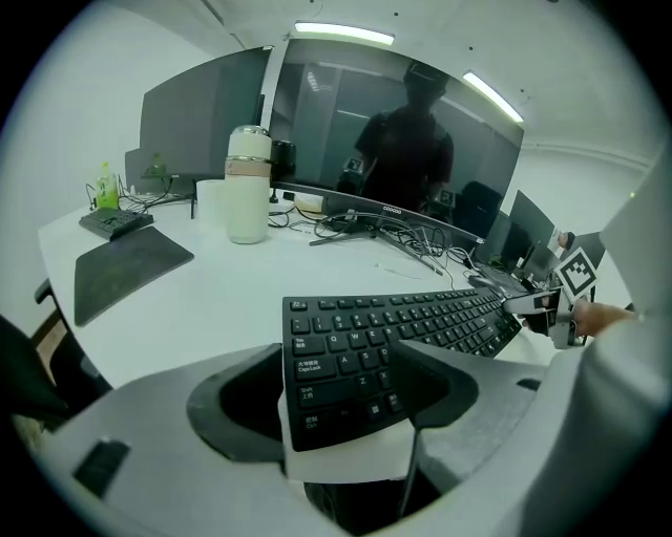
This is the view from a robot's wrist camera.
Q: How far off is pixel x=345, y=307 from whoever took this picture? Measure in cm. Roughly is fine. Digits only.
A: 16
Q: please estimate depth for pixel x=307, y=162
Measure in cm. Roughly is fine. Digits only.
A: 31
Q: What is the depth value of pixel x=232, y=140? Measure in cm. Roughly is fine. Digits only.
A: 18
Q: what depth is pixel x=333, y=150 at
Measure in cm. Roughly is fine. Digits only.
A: 29
Q: does the camera sit more than 40 cm from pixel x=228, y=280
Answer yes or no.
A: no
Q: Depth to pixel x=307, y=267, please. Measure in cm. Roughly is fine. Digits only.
A: 26
